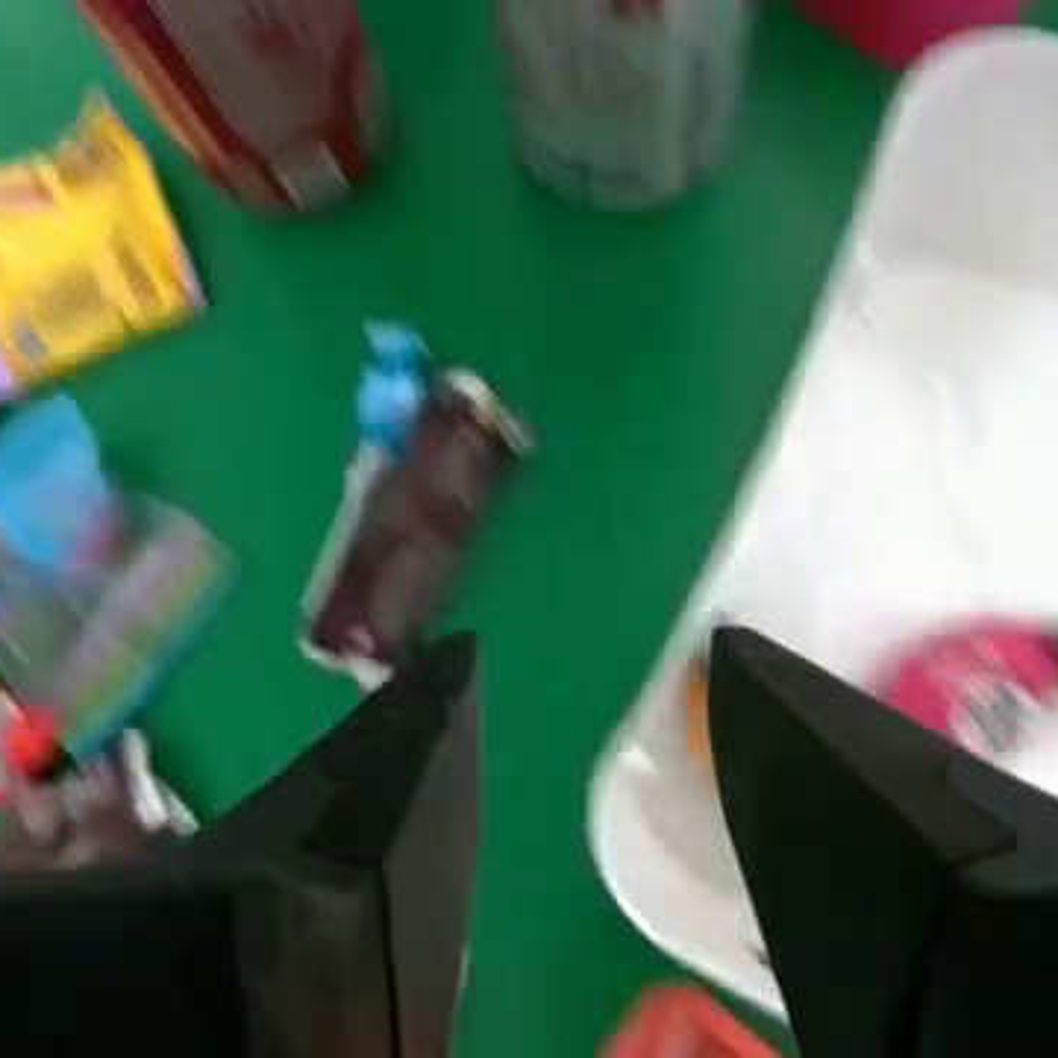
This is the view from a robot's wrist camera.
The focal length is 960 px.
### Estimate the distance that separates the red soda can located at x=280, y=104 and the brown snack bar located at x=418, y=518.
4.6 in

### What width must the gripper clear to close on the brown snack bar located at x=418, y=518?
1.2 in

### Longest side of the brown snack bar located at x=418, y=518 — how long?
3.4 in

